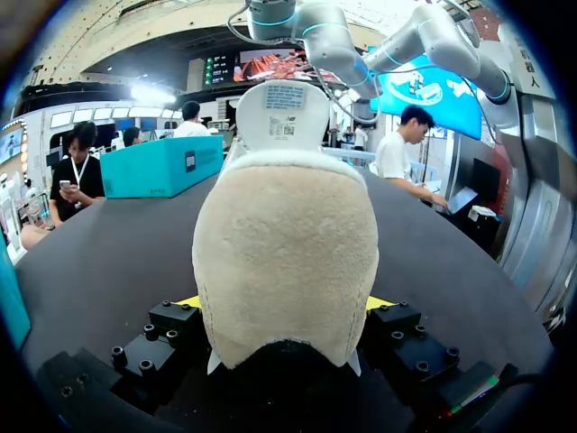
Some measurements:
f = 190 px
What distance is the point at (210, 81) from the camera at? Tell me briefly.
About 443.7 centimetres.
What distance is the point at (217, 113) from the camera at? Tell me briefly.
About 508.7 centimetres.
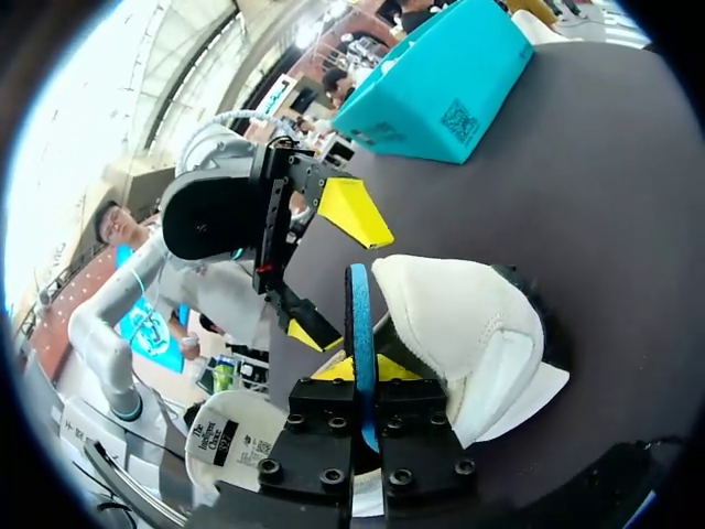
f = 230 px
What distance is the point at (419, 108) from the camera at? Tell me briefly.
About 19.7 centimetres.
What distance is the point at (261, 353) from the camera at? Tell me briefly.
About 208.6 centimetres.
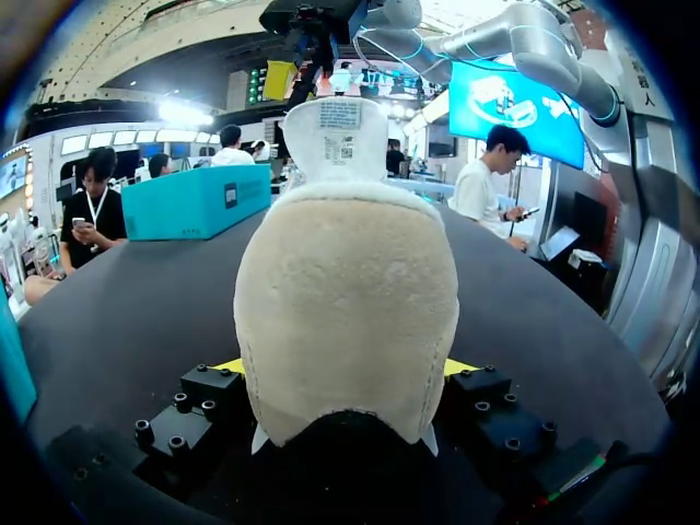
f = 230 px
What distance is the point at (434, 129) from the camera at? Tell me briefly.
About 463.8 centimetres.
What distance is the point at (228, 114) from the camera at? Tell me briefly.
About 460.0 centimetres.
